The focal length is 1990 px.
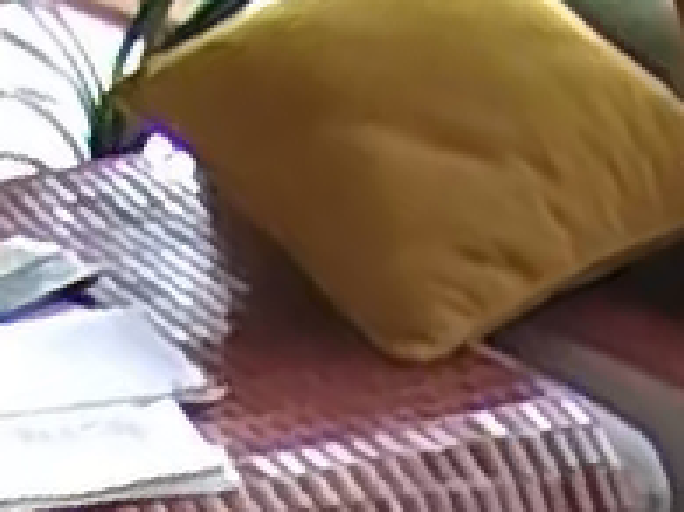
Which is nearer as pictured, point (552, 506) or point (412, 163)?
point (552, 506)

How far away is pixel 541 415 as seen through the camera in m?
1.335

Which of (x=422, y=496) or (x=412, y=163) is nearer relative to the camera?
(x=422, y=496)

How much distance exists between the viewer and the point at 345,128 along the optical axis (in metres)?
1.460

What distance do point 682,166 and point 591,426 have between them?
281 mm

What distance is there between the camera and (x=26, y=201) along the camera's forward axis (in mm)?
1684

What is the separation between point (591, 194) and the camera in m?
1.521

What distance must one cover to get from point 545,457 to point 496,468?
42 millimetres

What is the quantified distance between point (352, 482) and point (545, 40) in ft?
1.514

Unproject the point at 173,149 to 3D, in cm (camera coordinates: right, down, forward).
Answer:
(-17.2, -11.0, 203.9)

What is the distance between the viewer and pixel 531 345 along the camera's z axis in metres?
1.509

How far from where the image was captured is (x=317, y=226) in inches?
55.01

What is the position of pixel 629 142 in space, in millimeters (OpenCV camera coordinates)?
(215, -86, 1547)

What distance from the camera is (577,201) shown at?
1.517 metres

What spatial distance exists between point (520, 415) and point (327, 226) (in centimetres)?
19.5

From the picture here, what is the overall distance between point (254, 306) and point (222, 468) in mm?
251

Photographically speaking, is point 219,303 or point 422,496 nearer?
point 422,496

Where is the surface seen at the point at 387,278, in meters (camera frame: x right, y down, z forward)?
(0.031, 0.016, 1.417)

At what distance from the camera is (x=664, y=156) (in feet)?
5.075

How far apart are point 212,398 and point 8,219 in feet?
1.196

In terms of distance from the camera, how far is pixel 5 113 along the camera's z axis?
2.115 metres
